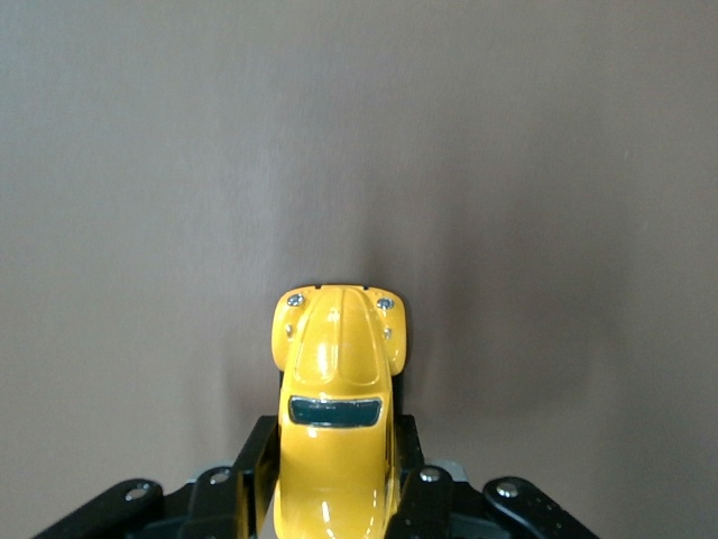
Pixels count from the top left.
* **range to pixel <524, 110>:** 15.9 cm
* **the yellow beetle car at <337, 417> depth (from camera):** 13.7 cm
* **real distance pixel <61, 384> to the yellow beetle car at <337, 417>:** 11.4 cm
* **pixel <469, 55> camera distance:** 15.7 cm
